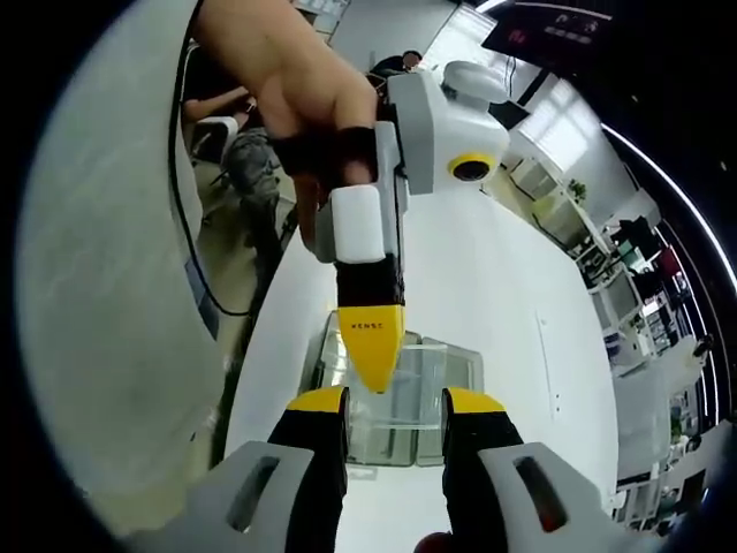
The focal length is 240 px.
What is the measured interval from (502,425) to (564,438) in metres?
0.57

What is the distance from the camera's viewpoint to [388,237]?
9.7 cm

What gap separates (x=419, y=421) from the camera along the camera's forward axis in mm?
120

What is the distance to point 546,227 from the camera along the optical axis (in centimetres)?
346.1

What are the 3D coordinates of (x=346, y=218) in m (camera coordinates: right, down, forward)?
(-0.016, -0.024, 0.093)

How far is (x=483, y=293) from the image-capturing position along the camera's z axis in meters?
0.47

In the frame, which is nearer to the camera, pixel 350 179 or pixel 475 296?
pixel 350 179

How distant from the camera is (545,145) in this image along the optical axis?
140.90 inches

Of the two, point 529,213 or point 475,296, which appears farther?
point 529,213

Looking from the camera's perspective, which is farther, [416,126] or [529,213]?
[529,213]

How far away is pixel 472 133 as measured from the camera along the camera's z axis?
101mm

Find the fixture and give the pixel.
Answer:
(439,392)

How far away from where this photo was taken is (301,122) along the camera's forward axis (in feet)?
0.36

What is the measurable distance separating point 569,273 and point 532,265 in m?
0.39

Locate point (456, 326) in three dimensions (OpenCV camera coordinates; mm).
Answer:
(118, 79, 393)

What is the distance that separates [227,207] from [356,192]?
1447 mm

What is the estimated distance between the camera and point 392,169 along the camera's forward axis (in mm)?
104

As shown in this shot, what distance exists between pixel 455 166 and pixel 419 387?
0.414ft
